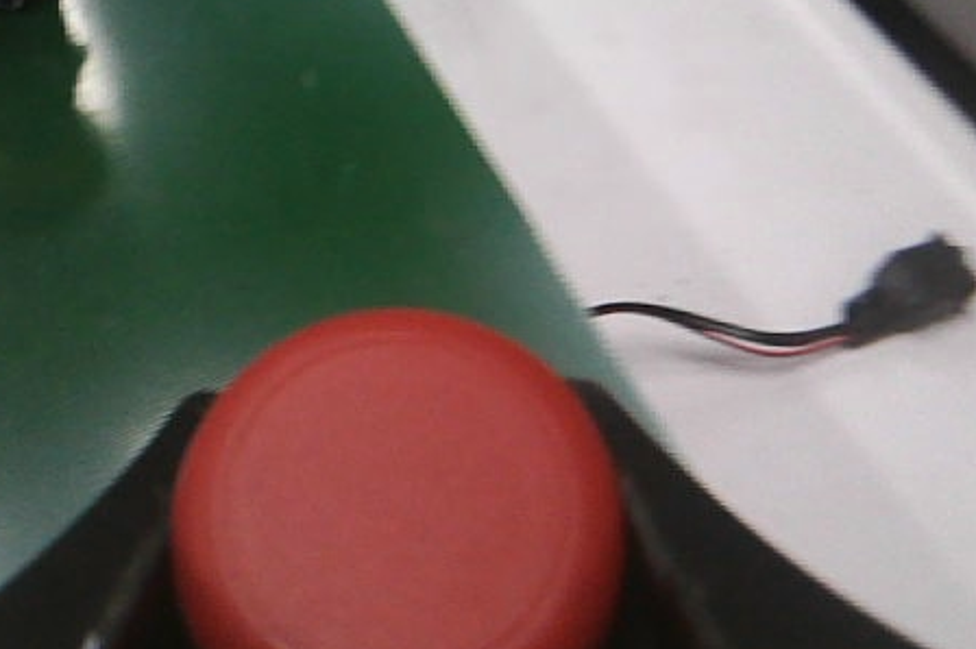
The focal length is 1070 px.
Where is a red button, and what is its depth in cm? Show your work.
Pixel: (397, 508)
Edges: (175, 517), (621, 517)
Size in pixels = 621 - 175 = 446 px
True size ≈ 3.5 cm
Depth = focal length × true size / size in pixels = 1070 × 3.5 / 446 = 8.4 cm
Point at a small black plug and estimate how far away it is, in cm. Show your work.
Pixel: (924, 284)
Edges: (892, 255), (920, 328)
Size in pixels = √((920 - 892)² + (328 - 255)²) = 78 px
True size ≈ 2.1 cm
Depth = focal length × true size / size in pixels = 1070 × 2.1 / 78 = 28.8 cm
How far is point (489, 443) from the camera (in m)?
0.087
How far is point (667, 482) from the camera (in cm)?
9.0
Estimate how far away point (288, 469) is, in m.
0.085
